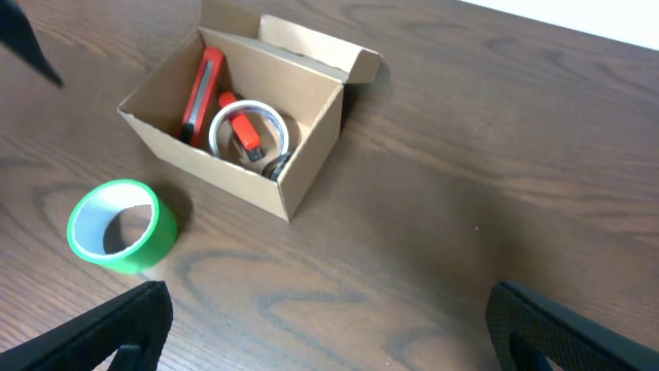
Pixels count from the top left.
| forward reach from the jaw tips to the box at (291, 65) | 32 cm. |
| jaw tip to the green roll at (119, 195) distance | 36 cm. |
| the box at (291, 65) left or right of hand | Left. |
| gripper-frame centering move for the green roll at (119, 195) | Left by 23 cm, down by 9 cm. |
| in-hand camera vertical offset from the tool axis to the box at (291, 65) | Up by 4 cm. |
